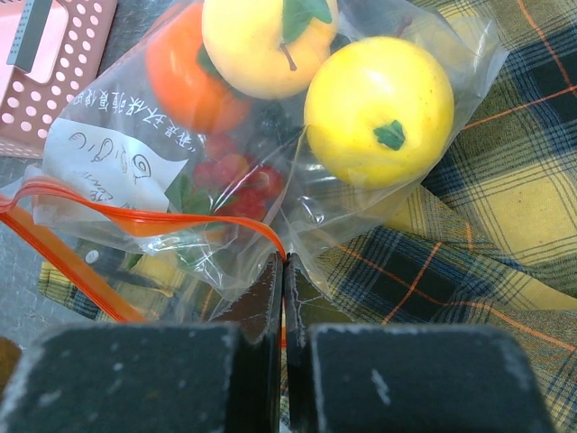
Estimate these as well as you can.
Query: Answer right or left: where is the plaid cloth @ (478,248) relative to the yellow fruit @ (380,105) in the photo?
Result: Right.
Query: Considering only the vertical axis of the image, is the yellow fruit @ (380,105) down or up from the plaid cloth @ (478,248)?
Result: Up.
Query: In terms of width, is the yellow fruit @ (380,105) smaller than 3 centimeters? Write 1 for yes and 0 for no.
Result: 0
